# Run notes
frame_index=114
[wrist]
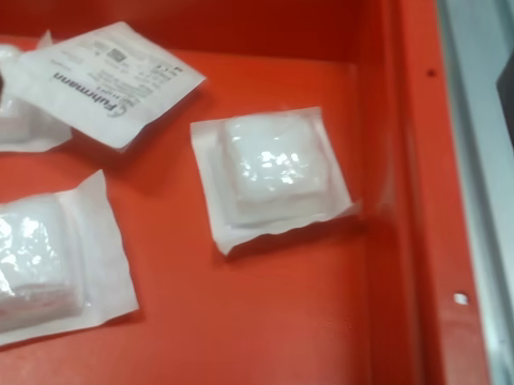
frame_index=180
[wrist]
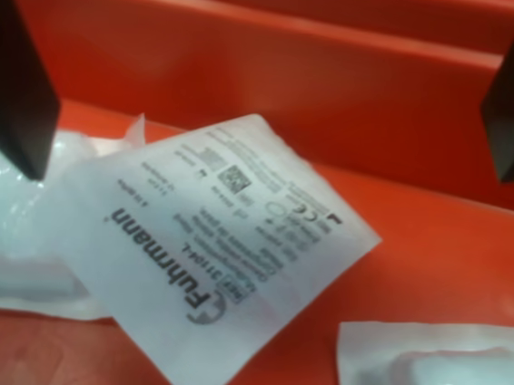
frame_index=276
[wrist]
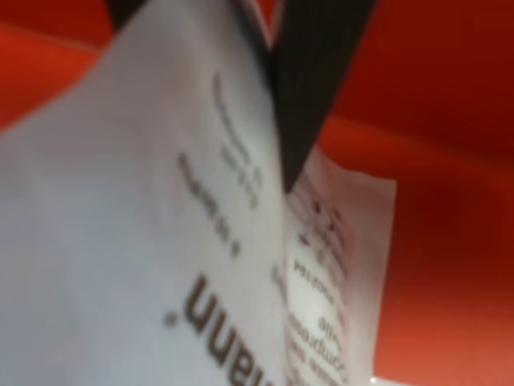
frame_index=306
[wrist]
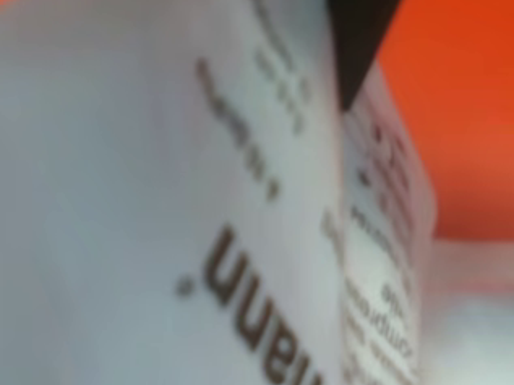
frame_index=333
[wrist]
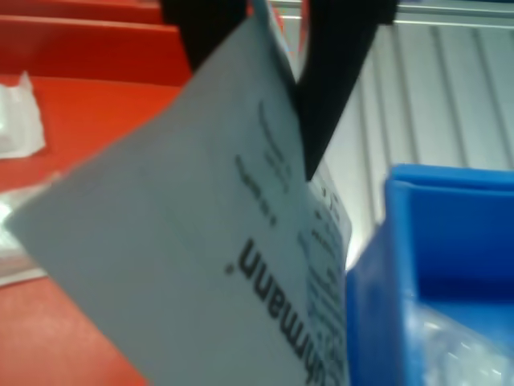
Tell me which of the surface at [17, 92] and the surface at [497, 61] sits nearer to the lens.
The surface at [17, 92] is the nearer one.
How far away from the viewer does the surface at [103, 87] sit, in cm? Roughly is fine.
About 41 centimeters.
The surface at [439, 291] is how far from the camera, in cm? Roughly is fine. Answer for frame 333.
35 centimeters, roughly.
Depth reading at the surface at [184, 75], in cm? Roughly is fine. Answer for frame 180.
I'd say 19 centimeters.
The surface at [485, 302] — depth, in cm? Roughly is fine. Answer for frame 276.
About 12 centimeters from the camera.
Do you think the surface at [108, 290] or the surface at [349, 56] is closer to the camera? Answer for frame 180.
Pretty sure it's the surface at [108, 290].
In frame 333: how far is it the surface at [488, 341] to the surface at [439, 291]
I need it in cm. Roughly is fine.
Somewhere around 4 centimeters.
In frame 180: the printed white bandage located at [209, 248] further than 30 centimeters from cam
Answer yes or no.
no
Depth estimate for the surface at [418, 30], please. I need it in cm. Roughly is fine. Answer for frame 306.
Close to 19 centimeters.
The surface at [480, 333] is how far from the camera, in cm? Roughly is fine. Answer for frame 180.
17 centimeters from the camera.
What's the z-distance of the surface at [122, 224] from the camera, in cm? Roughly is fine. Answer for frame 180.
That's 15 centimeters.
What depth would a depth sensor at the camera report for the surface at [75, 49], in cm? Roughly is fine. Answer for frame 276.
About 15 centimeters from the camera.
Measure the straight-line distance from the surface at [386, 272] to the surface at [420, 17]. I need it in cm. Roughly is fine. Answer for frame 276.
They're about 4 centimeters apart.
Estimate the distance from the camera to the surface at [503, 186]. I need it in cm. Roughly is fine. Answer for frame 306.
Its depth is about 17 centimeters.
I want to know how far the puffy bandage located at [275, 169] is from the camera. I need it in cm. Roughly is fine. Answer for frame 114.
It's about 30 centimeters away.
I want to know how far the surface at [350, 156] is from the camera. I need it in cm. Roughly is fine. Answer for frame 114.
It's 35 centimeters away.
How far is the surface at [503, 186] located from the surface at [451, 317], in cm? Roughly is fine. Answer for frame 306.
Around 5 centimeters.
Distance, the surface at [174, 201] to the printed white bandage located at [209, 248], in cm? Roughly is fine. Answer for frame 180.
That's roughly 2 centimeters.
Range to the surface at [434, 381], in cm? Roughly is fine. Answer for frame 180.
Close to 13 centimeters.
